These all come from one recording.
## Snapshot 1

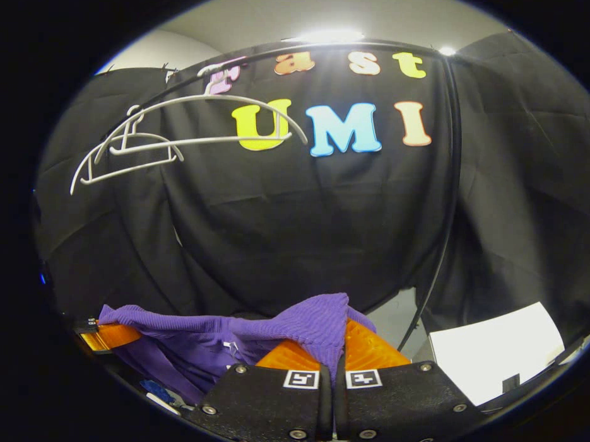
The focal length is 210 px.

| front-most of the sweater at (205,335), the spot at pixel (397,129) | sweater at (205,335) |
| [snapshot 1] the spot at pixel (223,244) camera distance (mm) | 1224 |
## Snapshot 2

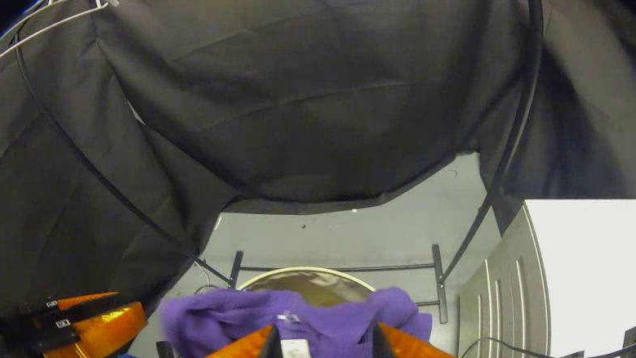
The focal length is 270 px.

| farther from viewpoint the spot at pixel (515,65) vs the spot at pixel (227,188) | spot at pixel (227,188) |
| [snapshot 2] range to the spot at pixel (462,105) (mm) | 1007 |
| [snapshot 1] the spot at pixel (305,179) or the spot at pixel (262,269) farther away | spot at pixel (262,269) |
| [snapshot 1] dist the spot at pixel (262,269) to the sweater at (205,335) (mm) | 1123 |
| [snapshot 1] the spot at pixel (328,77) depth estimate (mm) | 897 |
